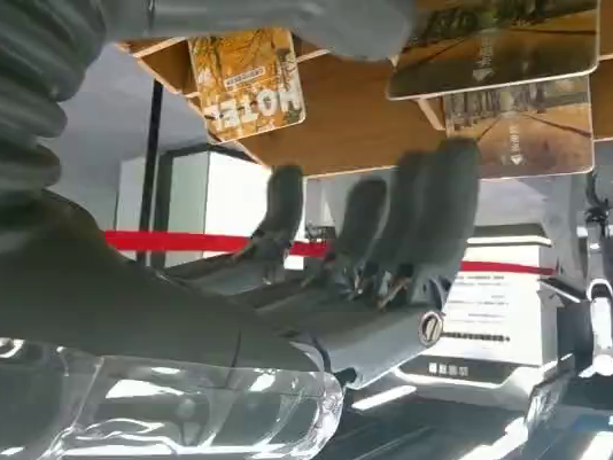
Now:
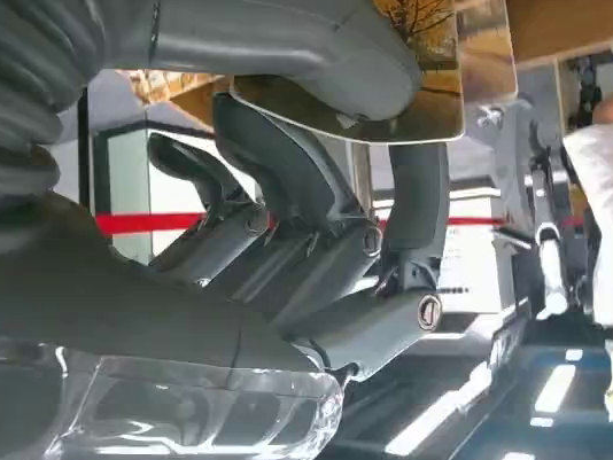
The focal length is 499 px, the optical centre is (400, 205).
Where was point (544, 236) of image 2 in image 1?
[596, 292]
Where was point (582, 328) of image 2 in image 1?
out of view
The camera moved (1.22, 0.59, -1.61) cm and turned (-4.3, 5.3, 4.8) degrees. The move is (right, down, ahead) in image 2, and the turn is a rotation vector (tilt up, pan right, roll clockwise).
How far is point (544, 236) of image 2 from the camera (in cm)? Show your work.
In image 1: (596, 292)
Lens distortion: small
Corrected for the turn = (596, 292) rotated by (4.3, -5.3, -4.8) degrees = (548, 238)
Parallax in x = 548 - 544 = 4 px, too small to triangulate
Estimated depth: about 198.1 cm
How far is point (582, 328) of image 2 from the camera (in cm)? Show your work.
In image 1: out of view, so can't triangulate
Estimated depth: about 585.1 cm
